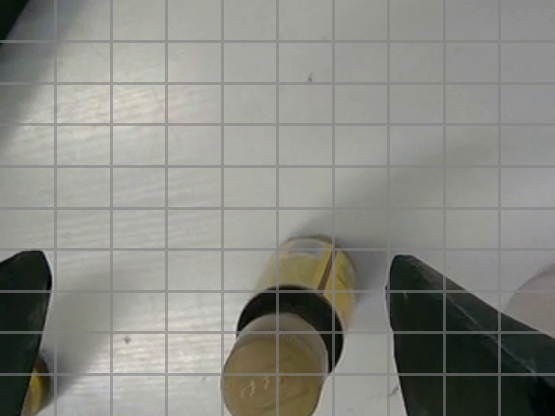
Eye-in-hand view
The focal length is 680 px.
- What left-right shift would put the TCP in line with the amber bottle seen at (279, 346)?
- Right 0.016m
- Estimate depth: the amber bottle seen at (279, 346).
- 0.189m
